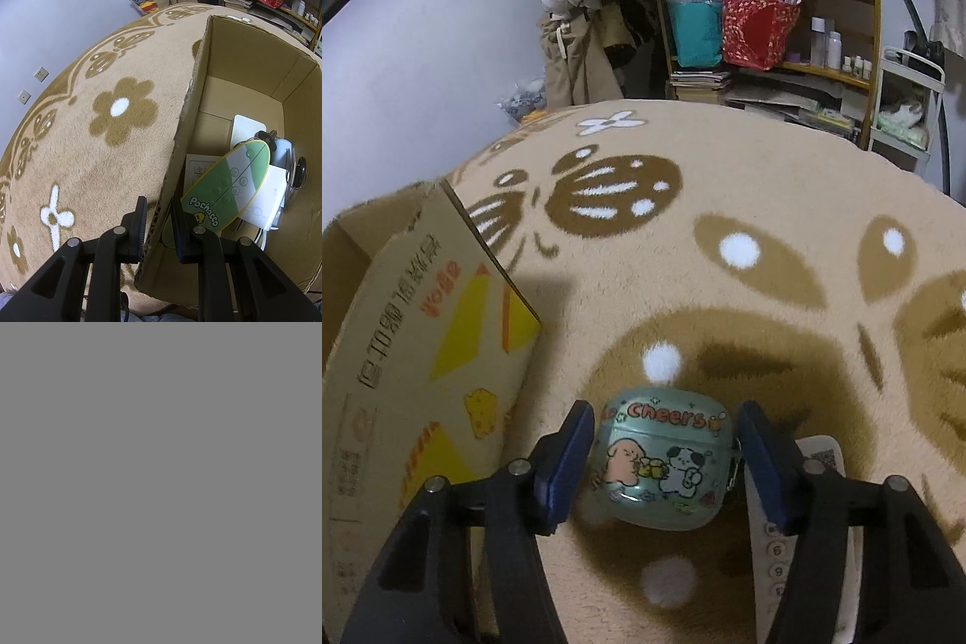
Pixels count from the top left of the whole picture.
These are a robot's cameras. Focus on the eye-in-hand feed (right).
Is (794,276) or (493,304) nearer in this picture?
(493,304)

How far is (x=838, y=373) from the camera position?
0.414ft

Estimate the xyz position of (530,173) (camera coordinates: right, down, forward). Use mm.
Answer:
(-118, -151, 273)

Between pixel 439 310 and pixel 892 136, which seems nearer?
pixel 439 310

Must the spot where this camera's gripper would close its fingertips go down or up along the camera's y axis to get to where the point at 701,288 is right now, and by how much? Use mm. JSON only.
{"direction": "up", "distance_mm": 59}

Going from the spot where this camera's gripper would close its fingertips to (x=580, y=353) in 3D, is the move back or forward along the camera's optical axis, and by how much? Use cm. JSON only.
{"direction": "forward", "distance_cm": 3.1}

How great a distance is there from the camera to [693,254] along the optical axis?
17.8 centimetres

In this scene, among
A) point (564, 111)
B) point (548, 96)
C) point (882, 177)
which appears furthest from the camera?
point (548, 96)

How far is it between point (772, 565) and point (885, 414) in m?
0.09

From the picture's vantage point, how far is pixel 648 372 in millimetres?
147

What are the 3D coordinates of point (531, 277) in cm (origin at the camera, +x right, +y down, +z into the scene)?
(-7.5, -2.9, 19.4)

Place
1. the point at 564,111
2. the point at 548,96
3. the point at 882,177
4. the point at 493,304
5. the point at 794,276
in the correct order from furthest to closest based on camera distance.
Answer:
the point at 548,96
the point at 564,111
the point at 882,177
the point at 794,276
the point at 493,304

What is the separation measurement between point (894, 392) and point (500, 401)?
20.0cm

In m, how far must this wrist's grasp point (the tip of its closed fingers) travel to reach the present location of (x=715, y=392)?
0.03

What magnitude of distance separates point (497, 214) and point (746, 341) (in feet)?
0.76

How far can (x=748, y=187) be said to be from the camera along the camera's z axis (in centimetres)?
20.7

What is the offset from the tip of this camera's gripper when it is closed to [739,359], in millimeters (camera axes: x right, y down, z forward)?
(36, -22, 14)

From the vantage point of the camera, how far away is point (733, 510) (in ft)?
0.35

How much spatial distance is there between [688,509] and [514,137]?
580 millimetres

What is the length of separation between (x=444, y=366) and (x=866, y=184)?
322 mm

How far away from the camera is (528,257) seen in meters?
0.21

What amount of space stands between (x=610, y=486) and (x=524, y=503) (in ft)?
0.13

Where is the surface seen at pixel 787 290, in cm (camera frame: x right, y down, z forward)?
(7.9, -1.8, 15.5)

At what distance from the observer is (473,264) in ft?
0.37

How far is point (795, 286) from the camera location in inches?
6.10

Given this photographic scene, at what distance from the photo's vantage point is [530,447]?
0.14 meters

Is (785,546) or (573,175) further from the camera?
(573,175)
